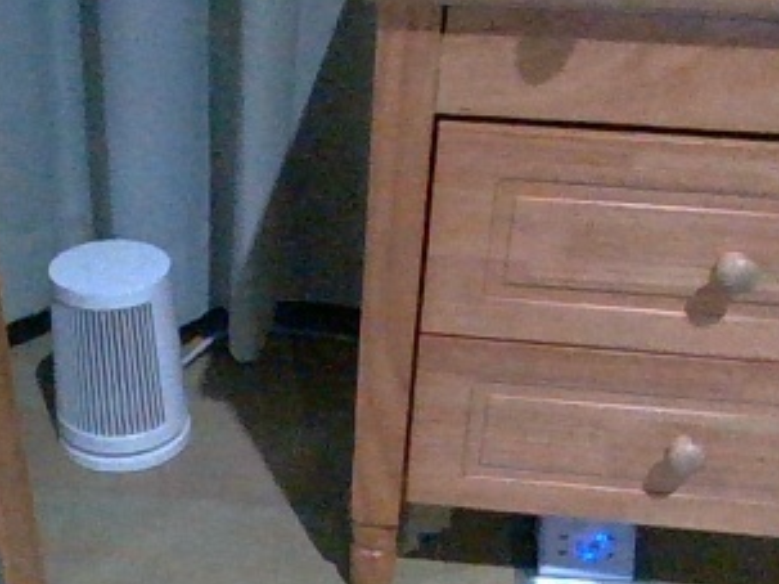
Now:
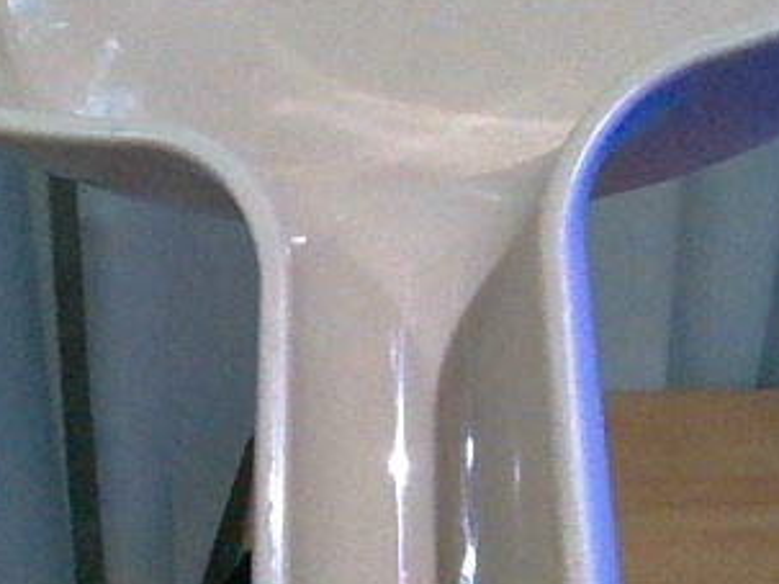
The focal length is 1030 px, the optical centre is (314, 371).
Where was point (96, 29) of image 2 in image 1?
out of view
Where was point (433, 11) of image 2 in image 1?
out of view
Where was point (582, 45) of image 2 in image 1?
out of view
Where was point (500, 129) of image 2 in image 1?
out of view
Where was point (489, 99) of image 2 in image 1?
out of view
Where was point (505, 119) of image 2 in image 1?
out of view
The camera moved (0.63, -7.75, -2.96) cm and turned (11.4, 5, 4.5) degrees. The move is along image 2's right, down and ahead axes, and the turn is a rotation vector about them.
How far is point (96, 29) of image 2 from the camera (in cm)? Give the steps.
In image 1: out of view, so can't triangulate
Depth ≈ 18.9 cm
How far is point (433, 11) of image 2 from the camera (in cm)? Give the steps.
In image 1: out of view, so can't triangulate
Depth ≈ 17.6 cm
